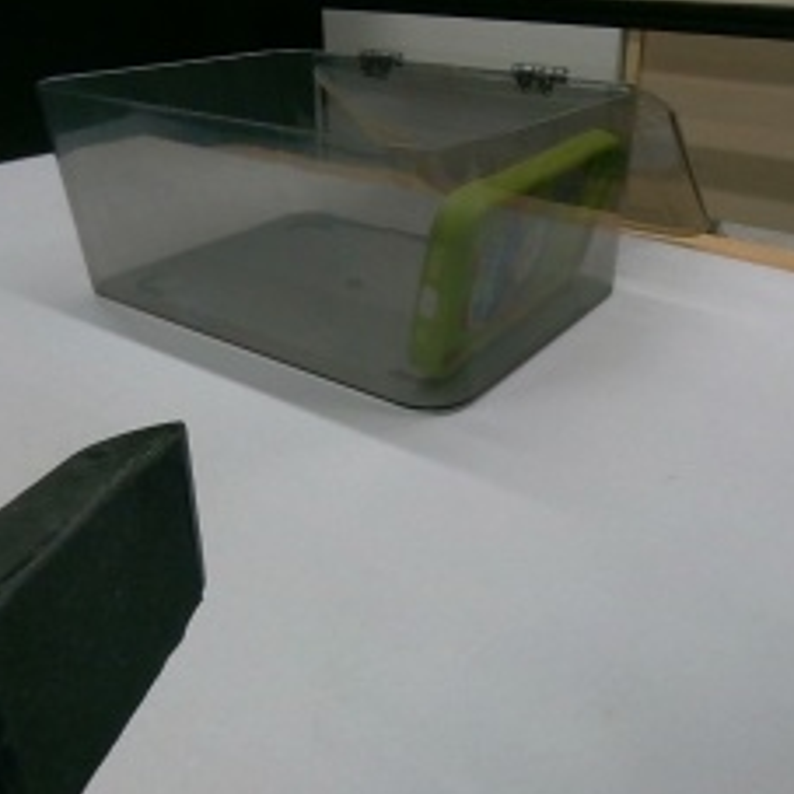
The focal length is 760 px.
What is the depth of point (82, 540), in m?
0.069
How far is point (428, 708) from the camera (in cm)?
17.6
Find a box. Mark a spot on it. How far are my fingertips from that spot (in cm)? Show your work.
Where the fingertips would meet: at (544, 459), depth ≈ 11.2 cm
Box: at (344, 208), depth ≈ 26.0 cm
Ahead = object depth - fingertip depth = 26.0 - 11.2 = 14.8 cm
Right of the fingertips ≈ -5.6 cm
Down from the fingertips ≈ -7.5 cm
Straight-line distance = sqrt(ahead^2 + right^2 + down^2) = sqrt(14.8^2 + (-5.6)^2 + (-7.5)^2) = 17.5 cm
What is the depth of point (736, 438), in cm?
27.6
